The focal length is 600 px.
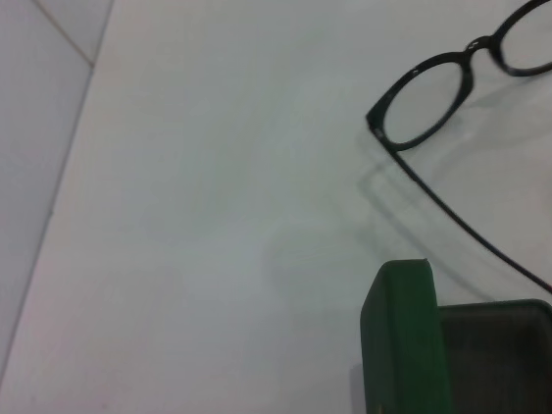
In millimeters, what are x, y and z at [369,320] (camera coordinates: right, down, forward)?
(41, 50, 266)

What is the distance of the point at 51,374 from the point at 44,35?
0.243 meters

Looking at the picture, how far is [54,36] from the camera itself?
1.491 feet

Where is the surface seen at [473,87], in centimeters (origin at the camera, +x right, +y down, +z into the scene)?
(10.9, -6.6, 33.1)

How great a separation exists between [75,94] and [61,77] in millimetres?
19

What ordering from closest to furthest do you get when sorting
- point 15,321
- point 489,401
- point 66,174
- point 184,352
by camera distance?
1. point 489,401
2. point 184,352
3. point 15,321
4. point 66,174

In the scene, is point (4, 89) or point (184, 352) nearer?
point (184, 352)

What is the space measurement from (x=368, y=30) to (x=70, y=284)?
263 mm

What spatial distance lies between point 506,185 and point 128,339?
229 mm

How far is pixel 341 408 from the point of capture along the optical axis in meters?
0.290

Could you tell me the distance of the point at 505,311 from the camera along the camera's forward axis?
279 millimetres

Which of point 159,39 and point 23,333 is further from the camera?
point 159,39

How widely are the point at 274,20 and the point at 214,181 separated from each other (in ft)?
0.476

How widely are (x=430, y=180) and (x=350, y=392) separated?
125 millimetres

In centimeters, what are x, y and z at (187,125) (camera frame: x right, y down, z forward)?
(-6.3, -5.9, 42.9)

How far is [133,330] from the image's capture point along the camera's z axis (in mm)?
356

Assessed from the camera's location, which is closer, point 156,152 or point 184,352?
point 184,352

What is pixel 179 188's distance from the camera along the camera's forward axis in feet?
1.315

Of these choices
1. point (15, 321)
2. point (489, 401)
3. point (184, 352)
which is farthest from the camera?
point (15, 321)

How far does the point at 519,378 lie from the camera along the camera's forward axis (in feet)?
0.878

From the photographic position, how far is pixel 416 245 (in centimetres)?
31.9

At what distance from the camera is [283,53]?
432 mm

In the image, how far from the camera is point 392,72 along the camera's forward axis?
387mm
